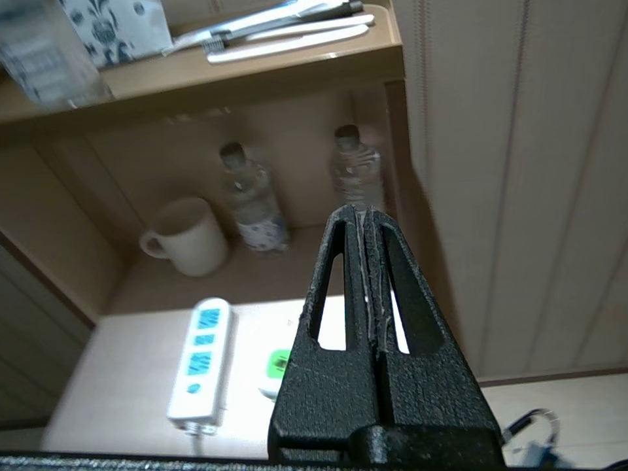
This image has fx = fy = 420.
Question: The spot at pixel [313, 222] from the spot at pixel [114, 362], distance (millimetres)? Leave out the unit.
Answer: 365

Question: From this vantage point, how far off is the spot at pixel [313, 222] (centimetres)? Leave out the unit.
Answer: 68.4

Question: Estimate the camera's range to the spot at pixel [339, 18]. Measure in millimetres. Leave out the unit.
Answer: 421

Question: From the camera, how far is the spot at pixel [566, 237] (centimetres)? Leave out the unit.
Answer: 66.0

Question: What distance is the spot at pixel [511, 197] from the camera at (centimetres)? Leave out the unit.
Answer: 60.5

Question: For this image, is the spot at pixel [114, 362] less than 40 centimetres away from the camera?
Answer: no

